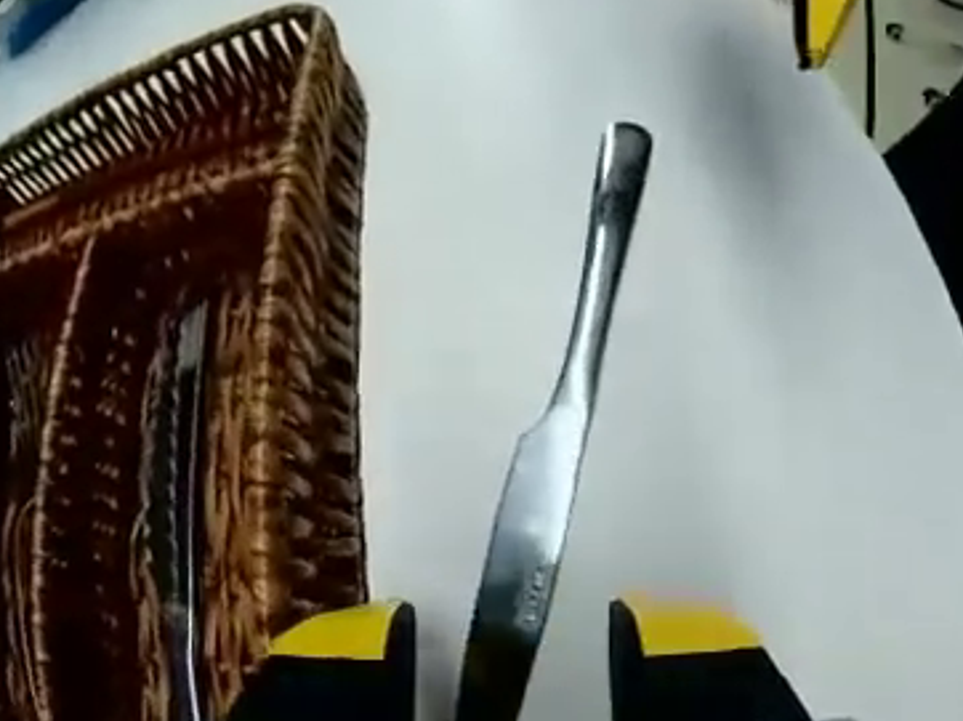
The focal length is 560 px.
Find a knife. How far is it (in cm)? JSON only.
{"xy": [525, 552], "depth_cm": 14.5}
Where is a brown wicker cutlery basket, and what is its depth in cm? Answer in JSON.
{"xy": [115, 490], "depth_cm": 15.1}
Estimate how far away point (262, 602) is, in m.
0.098
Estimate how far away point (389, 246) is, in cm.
19.0
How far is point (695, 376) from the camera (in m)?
0.158
